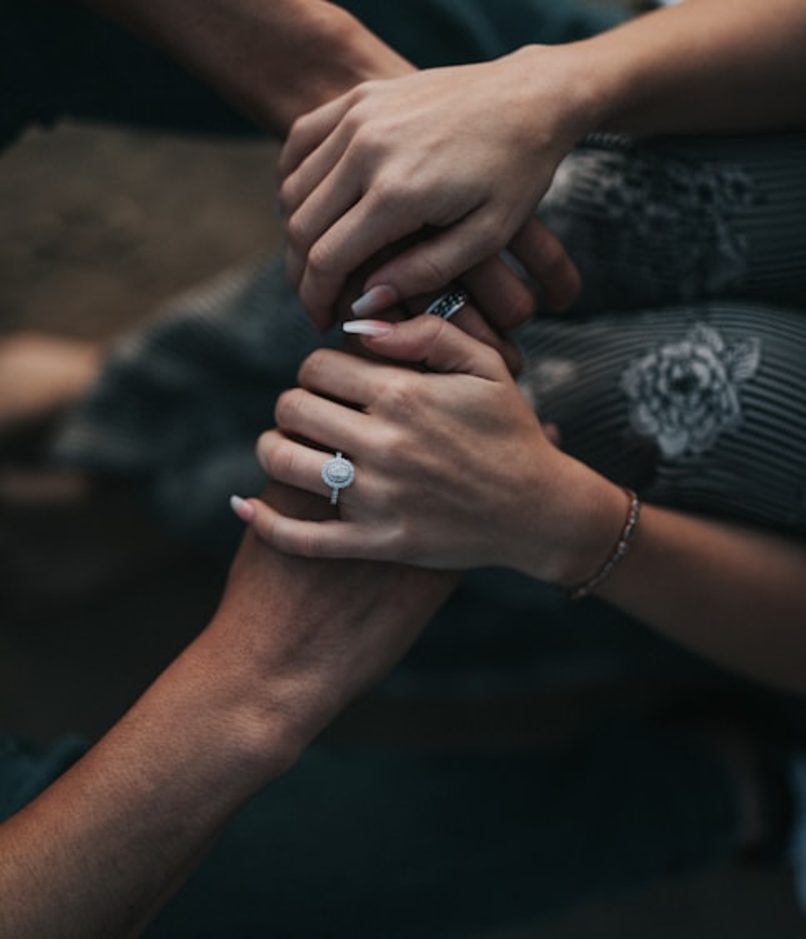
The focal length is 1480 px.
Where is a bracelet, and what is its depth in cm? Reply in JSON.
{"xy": [615, 553], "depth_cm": 67.8}
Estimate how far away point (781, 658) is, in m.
0.711
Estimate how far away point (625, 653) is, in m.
0.964
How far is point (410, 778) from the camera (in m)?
0.871
